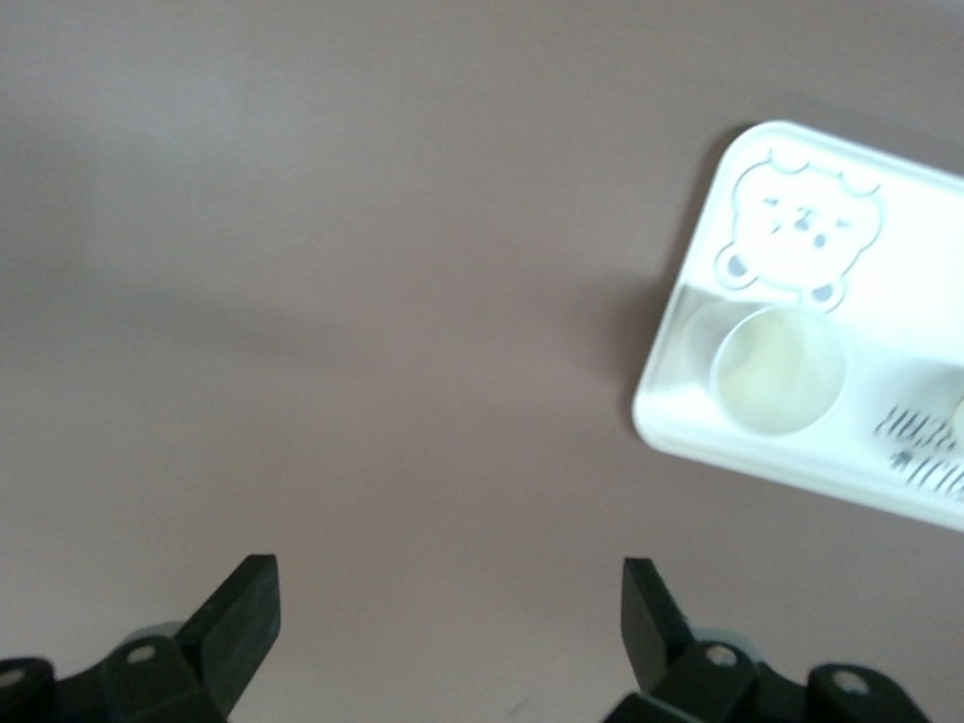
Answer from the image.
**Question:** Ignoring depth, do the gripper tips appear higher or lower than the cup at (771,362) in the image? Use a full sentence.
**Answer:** In the image, the gripper tips appear lower than the cup at (771,362).

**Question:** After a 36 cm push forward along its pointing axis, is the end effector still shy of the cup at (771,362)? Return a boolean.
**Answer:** false

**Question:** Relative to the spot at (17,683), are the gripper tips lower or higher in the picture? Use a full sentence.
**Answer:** In the picture, the gripper tips appear higher than the spot at (17,683).

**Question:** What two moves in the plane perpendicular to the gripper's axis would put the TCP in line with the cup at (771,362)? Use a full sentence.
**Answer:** The alignment correction needed for the cup at (771,362) in the tool frame is 20 cm to the right and 5 cm up.

